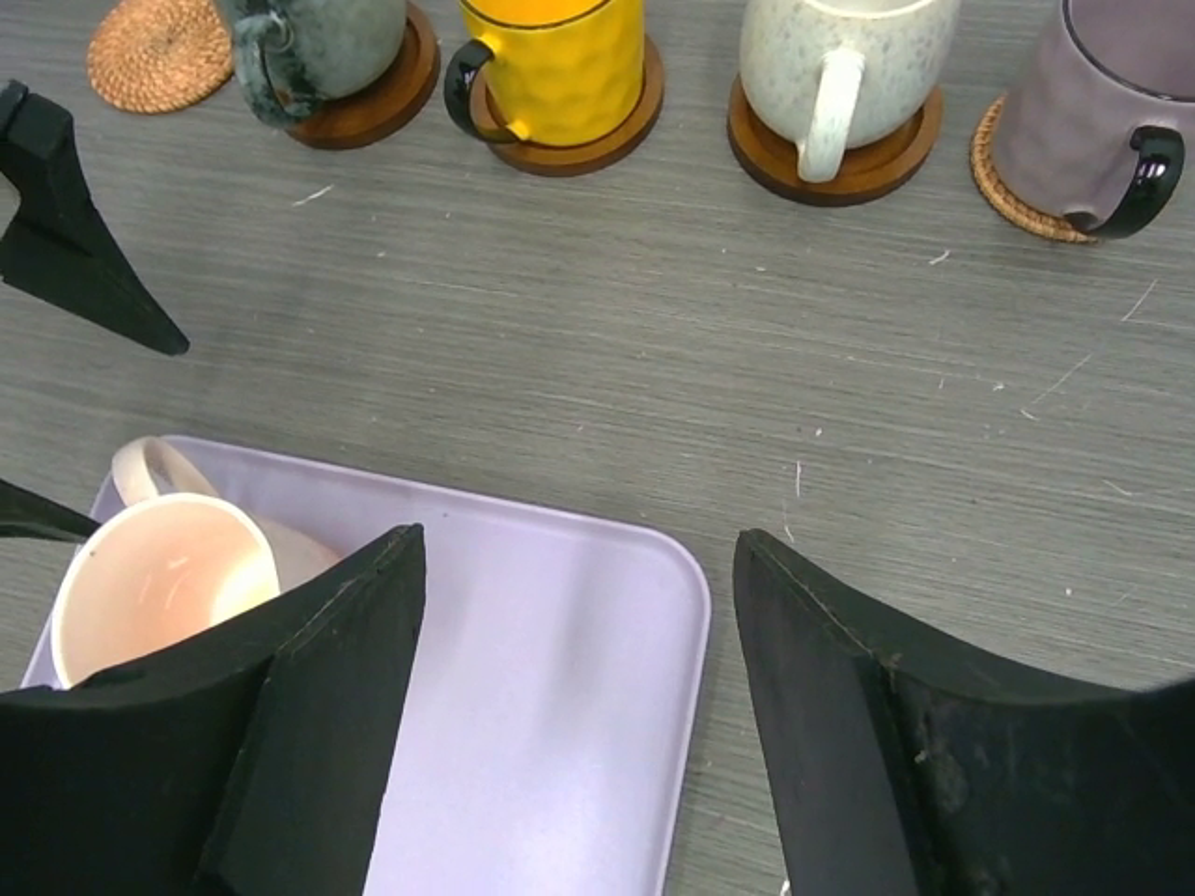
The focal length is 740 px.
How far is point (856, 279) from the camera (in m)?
0.366
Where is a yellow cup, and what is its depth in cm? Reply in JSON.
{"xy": [562, 60], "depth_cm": 33.8}
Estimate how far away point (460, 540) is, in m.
0.347
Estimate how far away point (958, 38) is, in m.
0.400
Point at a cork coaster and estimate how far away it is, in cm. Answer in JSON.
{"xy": [159, 55], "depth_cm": 46.0}
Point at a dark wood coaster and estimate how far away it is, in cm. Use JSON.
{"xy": [350, 122], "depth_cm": 41.8}
